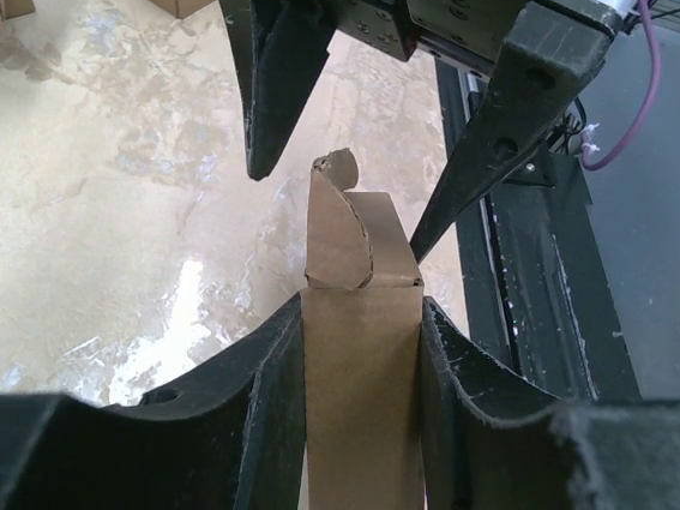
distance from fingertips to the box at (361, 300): 3.1 centimetres
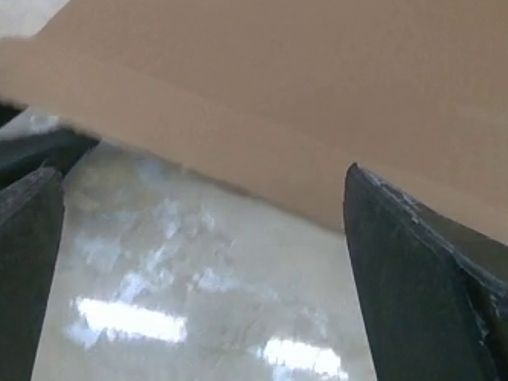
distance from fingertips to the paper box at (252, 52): 12.0 centimetres
